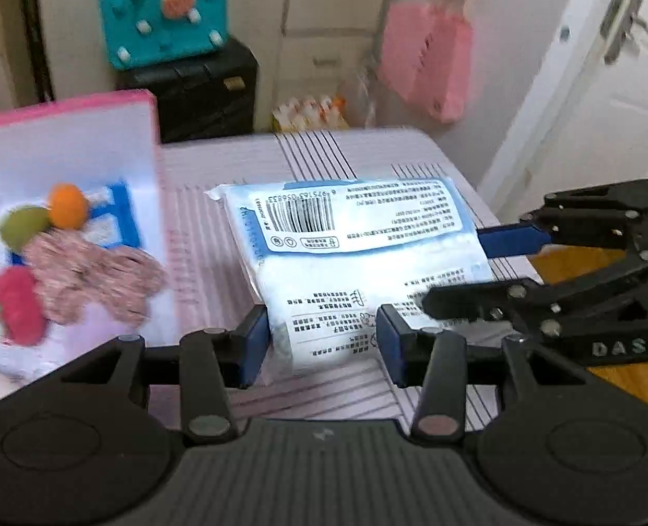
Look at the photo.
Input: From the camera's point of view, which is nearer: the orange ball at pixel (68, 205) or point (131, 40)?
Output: orange ball at pixel (68, 205)
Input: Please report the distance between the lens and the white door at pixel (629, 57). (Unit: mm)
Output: 662
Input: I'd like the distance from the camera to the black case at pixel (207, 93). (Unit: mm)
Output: 878
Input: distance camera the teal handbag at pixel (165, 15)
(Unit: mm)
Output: 686
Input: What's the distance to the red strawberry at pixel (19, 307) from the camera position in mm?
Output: 228
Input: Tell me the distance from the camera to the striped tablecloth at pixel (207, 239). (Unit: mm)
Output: 357
